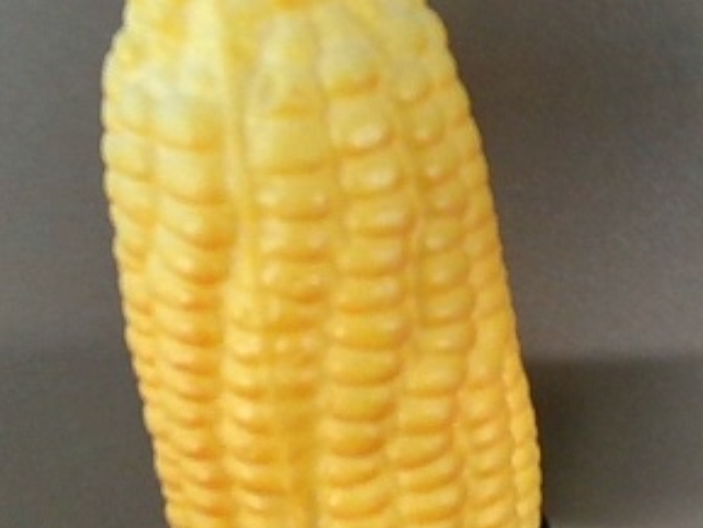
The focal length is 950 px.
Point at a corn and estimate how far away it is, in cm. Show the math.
Location: (310, 249)
Opposite edges: (120, 273), (491, 204)
Apparent span = √((491 − 120)² + (273 − 204)²) = 377 px
Real span ≈ 3.9 cm
Depth = focal length × real span ÷ apparent span = 950 × 3.9 ÷ 377 = 9.8 cm
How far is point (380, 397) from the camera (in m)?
0.098
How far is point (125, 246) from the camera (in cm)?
9.6
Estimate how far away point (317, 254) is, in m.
0.090
